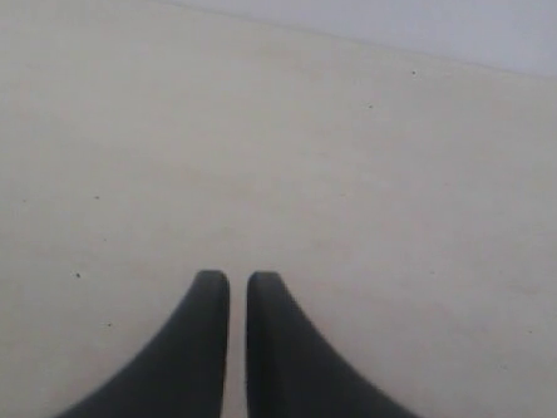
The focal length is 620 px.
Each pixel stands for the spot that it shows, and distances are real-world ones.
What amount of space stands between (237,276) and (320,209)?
85 mm

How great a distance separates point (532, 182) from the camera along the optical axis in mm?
466

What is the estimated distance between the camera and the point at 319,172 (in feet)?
1.42

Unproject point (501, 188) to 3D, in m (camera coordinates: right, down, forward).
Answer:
(0.159, -0.015, 0.452)

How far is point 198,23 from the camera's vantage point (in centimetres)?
59.1

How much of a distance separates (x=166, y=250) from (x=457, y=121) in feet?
0.94

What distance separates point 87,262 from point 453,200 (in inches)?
9.73

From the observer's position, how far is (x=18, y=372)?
0.28m

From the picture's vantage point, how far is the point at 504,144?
502mm

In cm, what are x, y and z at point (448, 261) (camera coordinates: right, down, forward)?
(10.2, 3.1, 38.2)

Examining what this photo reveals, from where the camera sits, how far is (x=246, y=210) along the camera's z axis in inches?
15.30

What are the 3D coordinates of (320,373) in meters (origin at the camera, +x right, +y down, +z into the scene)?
(0.005, 0.021, 0.081)

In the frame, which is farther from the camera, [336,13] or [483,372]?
[336,13]

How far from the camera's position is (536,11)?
563 mm

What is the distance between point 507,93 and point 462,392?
0.35 m

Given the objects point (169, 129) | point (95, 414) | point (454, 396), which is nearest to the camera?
point (95, 414)

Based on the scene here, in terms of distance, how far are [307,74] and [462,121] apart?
0.14 metres

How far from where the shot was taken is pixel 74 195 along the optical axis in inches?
14.74

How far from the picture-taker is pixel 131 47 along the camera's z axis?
532 millimetres

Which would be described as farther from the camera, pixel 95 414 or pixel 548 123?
pixel 548 123

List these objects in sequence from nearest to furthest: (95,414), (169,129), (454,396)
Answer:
(95,414)
(454,396)
(169,129)

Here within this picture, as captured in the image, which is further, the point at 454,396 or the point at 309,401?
the point at 454,396

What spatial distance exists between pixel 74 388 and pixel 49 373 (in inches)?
0.57
